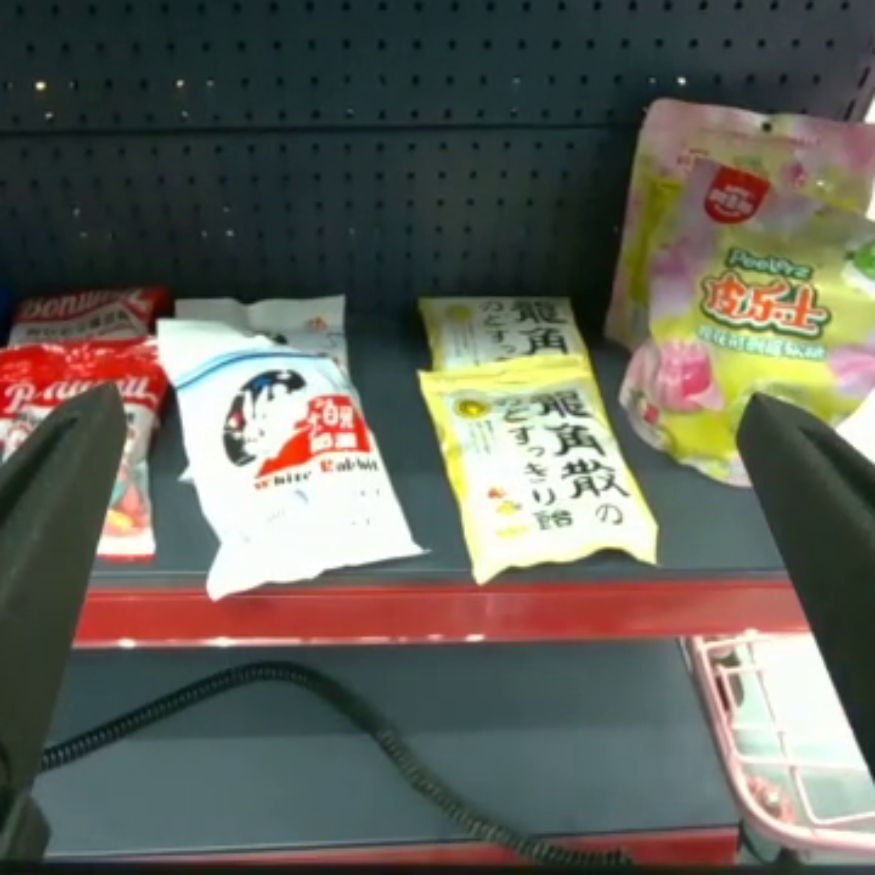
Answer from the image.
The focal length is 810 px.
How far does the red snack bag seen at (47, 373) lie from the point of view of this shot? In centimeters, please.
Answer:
55.1
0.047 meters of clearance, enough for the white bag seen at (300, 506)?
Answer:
No
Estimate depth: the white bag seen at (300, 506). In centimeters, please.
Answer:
47.2
